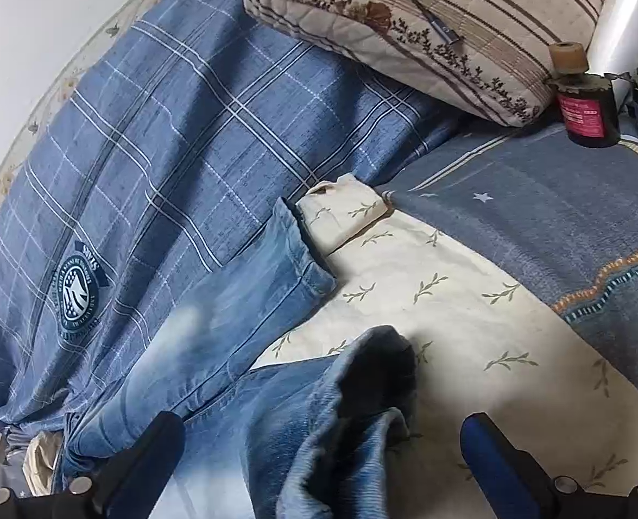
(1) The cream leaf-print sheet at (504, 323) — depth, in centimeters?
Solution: 16.1 centimeters
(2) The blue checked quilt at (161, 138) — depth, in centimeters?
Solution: 38.8 centimeters
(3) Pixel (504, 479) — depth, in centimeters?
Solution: 6.8 centimeters
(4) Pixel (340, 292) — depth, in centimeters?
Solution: 25.4 centimeters
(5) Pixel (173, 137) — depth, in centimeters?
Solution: 37.7 centimeters
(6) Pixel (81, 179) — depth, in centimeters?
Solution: 40.9 centimeters
